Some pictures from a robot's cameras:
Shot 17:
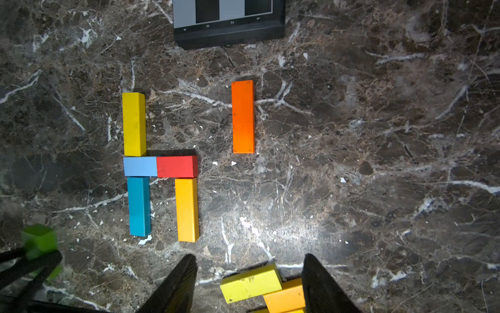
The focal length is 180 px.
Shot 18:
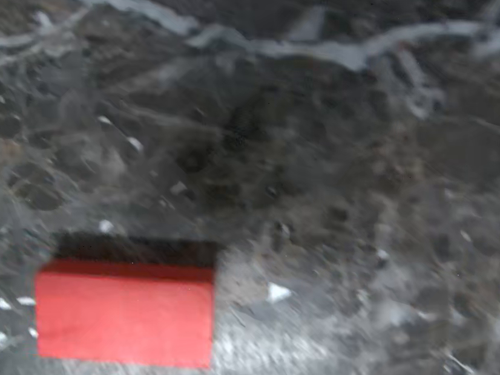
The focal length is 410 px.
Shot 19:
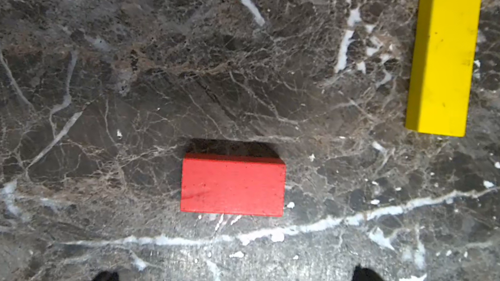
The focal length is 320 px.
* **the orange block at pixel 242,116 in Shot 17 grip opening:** 0.030 m
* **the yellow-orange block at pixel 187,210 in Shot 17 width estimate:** 0.033 m
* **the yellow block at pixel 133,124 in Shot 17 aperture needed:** 0.034 m
